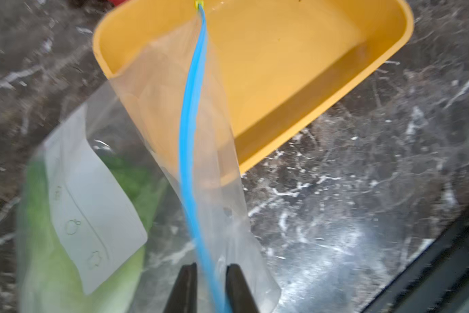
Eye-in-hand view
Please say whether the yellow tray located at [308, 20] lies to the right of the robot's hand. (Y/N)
Y.

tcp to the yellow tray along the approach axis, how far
Approx. 35.0 cm.

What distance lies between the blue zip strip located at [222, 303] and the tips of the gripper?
Approx. 2.1 cm.

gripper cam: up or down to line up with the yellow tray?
Up.

